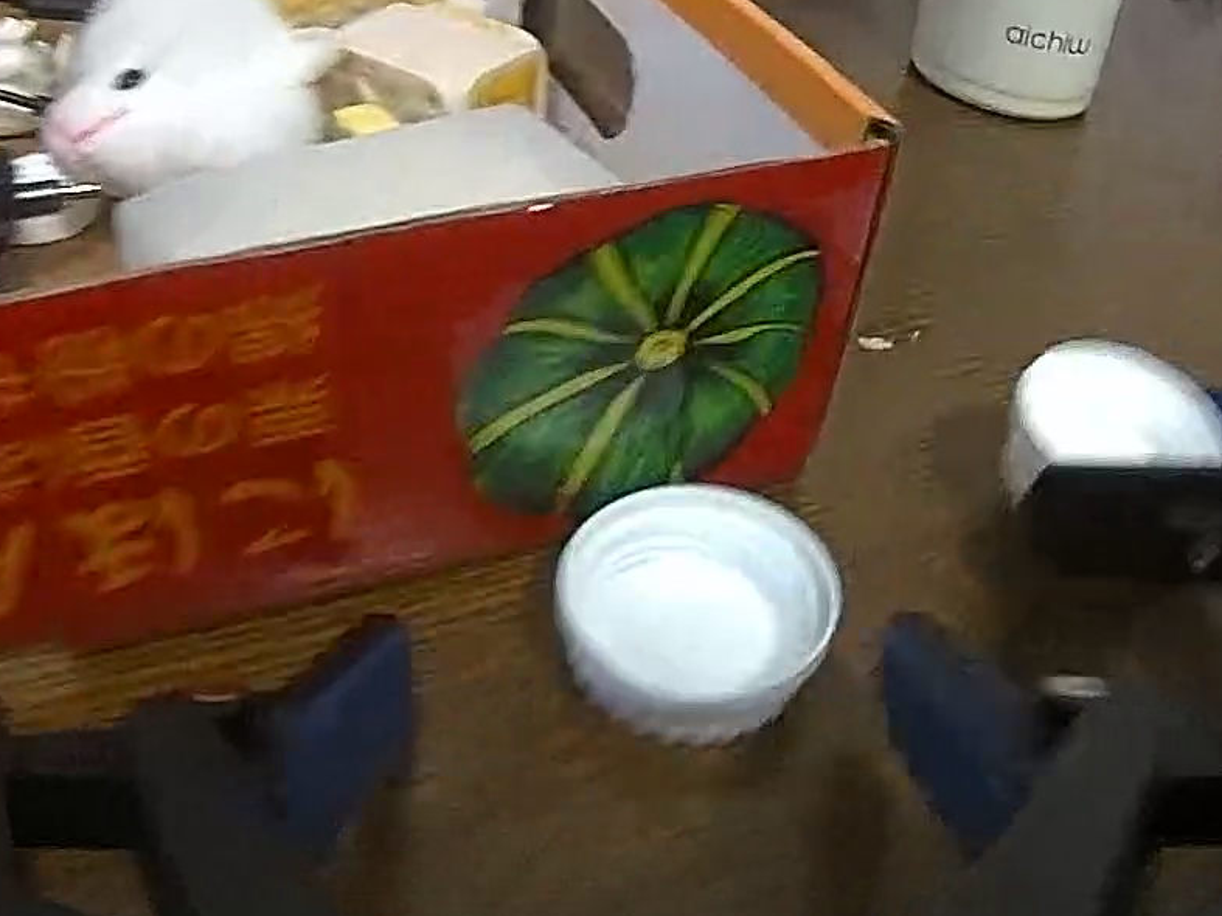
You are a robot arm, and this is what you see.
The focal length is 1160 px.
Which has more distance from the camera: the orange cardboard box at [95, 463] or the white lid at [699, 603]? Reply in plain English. The white lid lies farther out.
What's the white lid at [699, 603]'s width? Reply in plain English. I'd say 1.6in.
